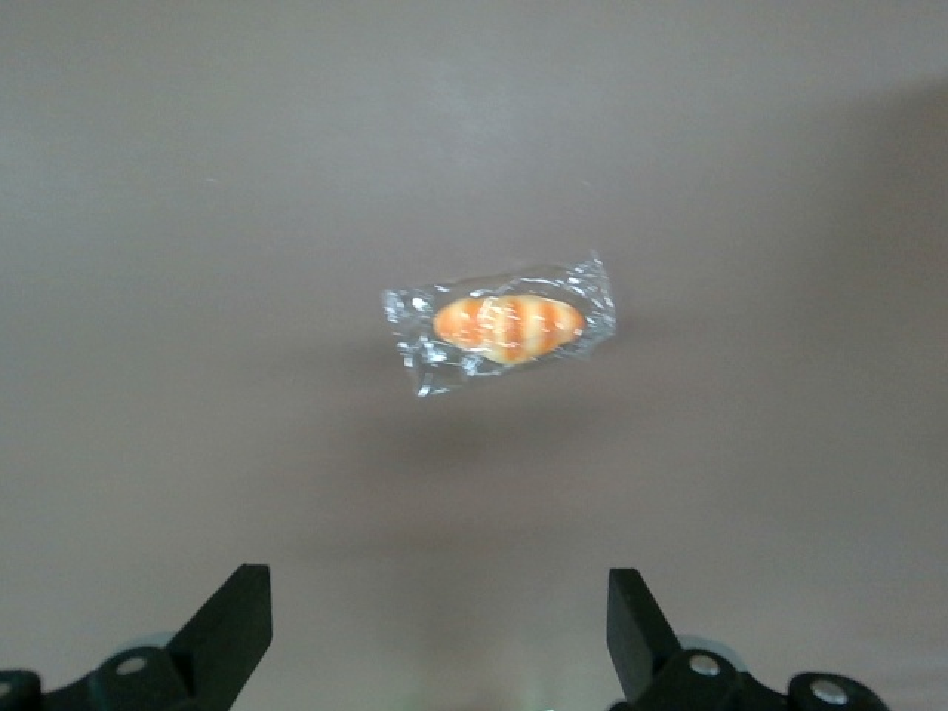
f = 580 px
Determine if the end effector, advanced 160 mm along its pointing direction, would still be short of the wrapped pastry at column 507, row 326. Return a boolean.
true

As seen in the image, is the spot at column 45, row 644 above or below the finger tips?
In the image, the spot at column 45, row 644 is below the finger tips.

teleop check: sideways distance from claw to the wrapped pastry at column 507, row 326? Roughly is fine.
0.04 m to the right to line up with the wrapped pastry at column 507, row 326.

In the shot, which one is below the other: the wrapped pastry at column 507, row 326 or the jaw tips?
In the shot, the jaw tips are below the wrapped pastry at column 507, row 326.

